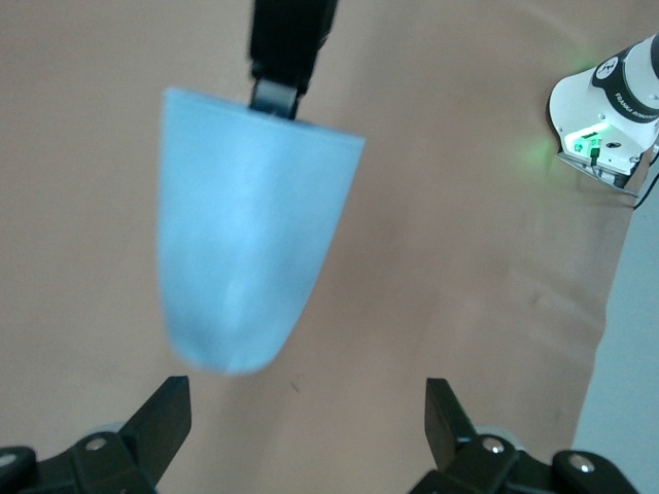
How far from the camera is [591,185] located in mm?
771

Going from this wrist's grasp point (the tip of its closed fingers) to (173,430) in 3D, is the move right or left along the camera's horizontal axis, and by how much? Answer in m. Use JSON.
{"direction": "left", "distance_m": 0.044}

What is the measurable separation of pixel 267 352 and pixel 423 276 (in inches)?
17.34

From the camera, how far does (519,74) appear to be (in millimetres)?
750

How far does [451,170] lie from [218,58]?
1.398ft

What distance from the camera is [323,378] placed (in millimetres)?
620

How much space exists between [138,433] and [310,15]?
261mm

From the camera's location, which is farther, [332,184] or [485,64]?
[485,64]

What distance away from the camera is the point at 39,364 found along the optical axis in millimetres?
531

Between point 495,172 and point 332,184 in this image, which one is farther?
point 495,172

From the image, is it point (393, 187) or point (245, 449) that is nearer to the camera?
point (245, 449)

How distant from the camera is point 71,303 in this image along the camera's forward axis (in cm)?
54.6

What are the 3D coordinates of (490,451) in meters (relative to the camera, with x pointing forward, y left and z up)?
(0.102, -0.041, -0.052)

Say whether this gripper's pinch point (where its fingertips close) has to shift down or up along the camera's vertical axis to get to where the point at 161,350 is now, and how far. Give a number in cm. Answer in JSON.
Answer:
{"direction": "down", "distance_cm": 8.0}

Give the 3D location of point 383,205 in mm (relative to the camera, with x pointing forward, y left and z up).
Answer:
(665, -85, 77)

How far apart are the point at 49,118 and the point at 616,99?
87.3 centimetres

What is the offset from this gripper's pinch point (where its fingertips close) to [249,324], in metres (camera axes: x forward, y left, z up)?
(0.098, 0.044, 0.014)

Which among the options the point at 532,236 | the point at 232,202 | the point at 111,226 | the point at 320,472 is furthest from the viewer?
the point at 532,236

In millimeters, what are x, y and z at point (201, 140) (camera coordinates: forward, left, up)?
(220, 73, 61)

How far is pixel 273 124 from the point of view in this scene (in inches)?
8.66

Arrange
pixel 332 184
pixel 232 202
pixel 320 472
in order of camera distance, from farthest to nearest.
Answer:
pixel 320 472, pixel 332 184, pixel 232 202

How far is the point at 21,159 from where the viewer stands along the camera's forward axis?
1.786 feet

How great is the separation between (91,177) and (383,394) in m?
0.55

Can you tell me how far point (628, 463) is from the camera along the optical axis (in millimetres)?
742

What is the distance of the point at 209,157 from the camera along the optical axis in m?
0.22

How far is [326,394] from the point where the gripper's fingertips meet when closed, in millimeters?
483

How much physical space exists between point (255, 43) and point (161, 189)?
12.3cm
